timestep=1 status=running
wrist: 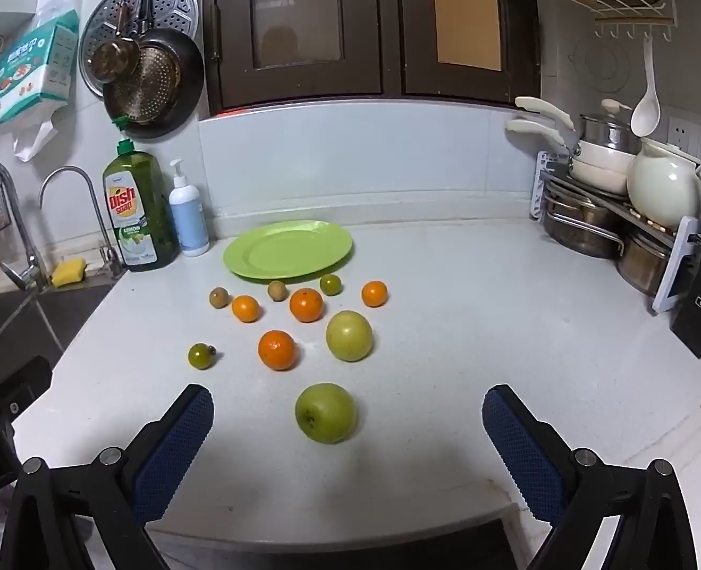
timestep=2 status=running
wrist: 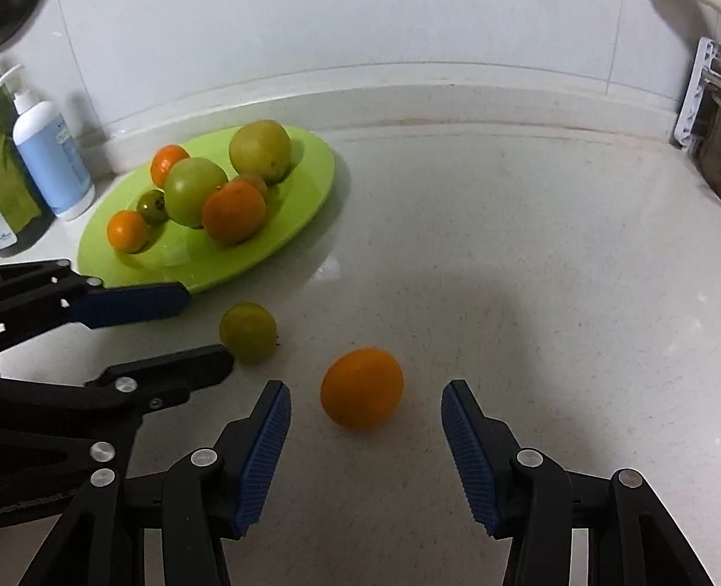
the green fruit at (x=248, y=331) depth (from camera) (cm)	16
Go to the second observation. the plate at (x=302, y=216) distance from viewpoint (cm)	22
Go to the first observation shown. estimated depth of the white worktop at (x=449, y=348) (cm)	35
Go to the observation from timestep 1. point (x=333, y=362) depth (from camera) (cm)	34
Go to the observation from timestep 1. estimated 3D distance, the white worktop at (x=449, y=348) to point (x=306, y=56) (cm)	62
